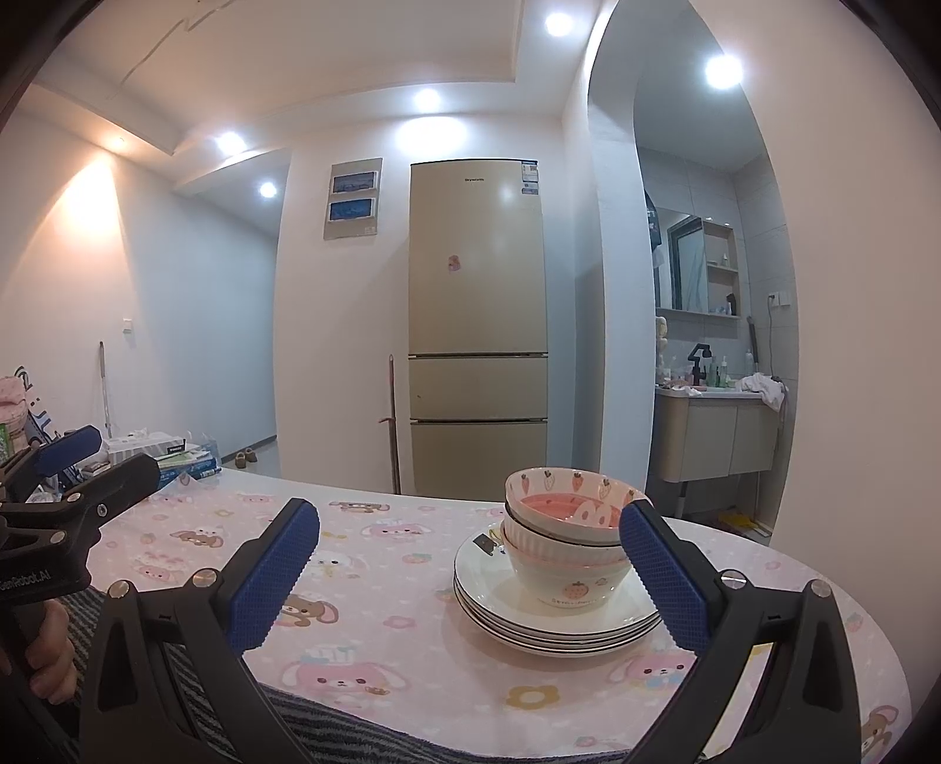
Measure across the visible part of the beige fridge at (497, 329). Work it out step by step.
Physical span ≈ 51.3 cm
Opposite edges: (409, 329), (546, 329)
Span in pixels = 546 − 409 = 137 px
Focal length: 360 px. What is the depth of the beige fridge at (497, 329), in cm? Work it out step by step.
Depth = focal length × physical span / span in pixels = 360 × 51.3 / 137 = 134.8 cm
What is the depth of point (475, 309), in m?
1.32
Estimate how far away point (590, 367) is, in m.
1.60
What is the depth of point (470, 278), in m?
1.31
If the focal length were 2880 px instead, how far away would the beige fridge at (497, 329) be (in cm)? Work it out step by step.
Depth = focal length × physical span / span in pixels = 2880 × 51.3 / 137 = 1078.4 cm
